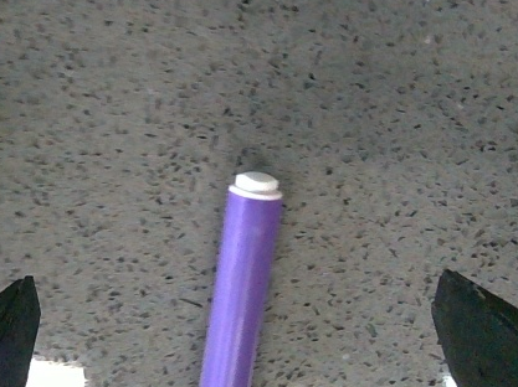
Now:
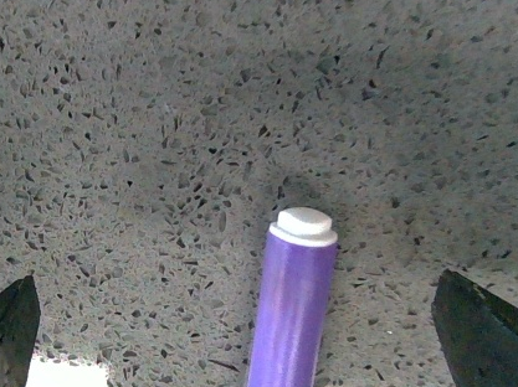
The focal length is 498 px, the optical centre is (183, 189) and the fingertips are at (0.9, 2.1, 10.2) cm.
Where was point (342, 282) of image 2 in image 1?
[287, 234]
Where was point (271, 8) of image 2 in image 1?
[235, 14]
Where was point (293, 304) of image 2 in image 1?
[247, 247]
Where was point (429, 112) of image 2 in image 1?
[355, 99]
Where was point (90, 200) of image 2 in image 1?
[86, 164]
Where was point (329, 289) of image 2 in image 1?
[277, 239]
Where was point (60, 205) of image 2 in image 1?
[61, 168]
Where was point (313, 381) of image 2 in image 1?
[262, 313]
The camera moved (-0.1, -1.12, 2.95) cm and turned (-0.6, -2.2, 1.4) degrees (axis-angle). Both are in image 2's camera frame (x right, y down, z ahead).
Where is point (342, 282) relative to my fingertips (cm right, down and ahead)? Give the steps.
In image 1: (287, 234)
Lens distortion: small
Corrected for the turn = (287, 234) rotated by (0.6, 2.2, -1.4) degrees = (308, 226)
Shift in y = 226 − 282 = -56 px
Pixels from centre = 226 − 189 = 37 px
Depth = (focal length × move down − pixels from centre × move ahead) / shift = (498 × (-1.12) − 37 × 2.95) / (-56) = (-557.76 − 109.15) / (-56) = -666.91 / (-56) = 11.9 cm
Right of the camera = (x − centre x) × depth / focal length = (342 − 183) × 11.9 / 498 = 3.8 cm
Down from the camera = (y − centre y) × depth / focal length = (282 − 189) × 11.9 / 498 = 2.2 cm
Offset = (right, down, depth) − fingertips = (3.8, 2.2, 11.9) − (0.9, 2.1, 10.2) = (2.9, 0.1, 1.7) cm
Between the fingers? maybe
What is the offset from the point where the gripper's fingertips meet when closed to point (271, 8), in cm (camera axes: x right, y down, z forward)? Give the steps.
In image 1: (235, 14)
Lens distortion: small
Corrected for the turn = (235, 14) rotated by (0.6, 2.2, -1.4) degrees = (250, 6)
Shift in x = 250 − 271 = -21 px
Pixels from centre = 250 − 183 = 67 px
Depth = (focal length × move right − pixels from centre × move ahead) / shift = (498 × (-0.1) − 67 × 2.95) / (-21) = (-49.8 − 197.65) / (-21) = -247.45 / (-21) = 11.8 cm
Right of the camera = (x − centre x) × depth / focal length = (271 − 183) × 11.8 / 498 = 2.1 cm
Down from the camera = (y − centre y) × depth / focal length = (8 − 189) × 11.8 / 498 = -4.3 cm
Offset = (right, down, depth) − fingertips = (2.1, -4.3, 11.8) − (0.9, 2.1, 10.2) = (1.2, -6.4, 1.6) cm
Between the fingers? no
